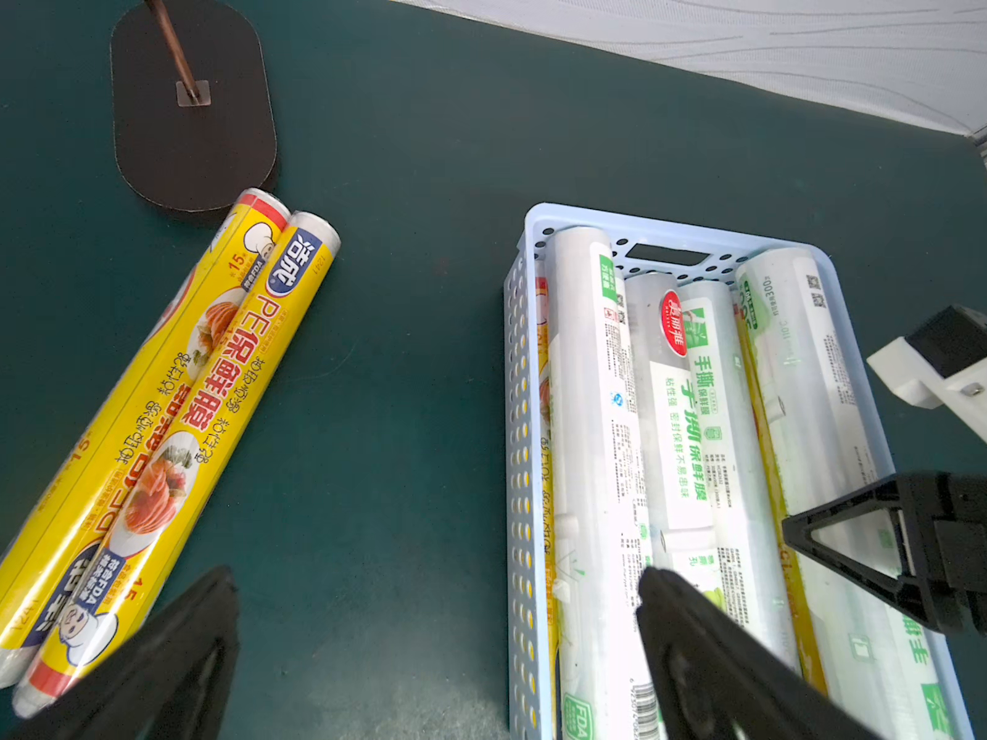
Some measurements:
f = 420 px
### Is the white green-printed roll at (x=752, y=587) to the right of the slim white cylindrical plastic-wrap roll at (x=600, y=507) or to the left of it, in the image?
right

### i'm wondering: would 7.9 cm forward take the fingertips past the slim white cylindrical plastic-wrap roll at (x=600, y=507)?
no

